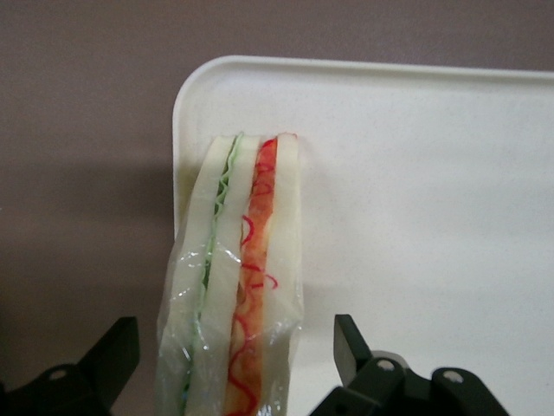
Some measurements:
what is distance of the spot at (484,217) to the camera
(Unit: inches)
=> I'd say 7.9 inches.
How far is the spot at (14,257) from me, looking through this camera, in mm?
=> Maybe 209 millimeters.
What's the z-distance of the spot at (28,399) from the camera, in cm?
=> It's about 9.4 centimeters away.
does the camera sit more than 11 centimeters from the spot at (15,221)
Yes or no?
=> Yes.
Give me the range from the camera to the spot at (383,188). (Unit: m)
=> That's 0.197 meters.
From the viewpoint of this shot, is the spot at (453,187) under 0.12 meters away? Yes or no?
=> No.
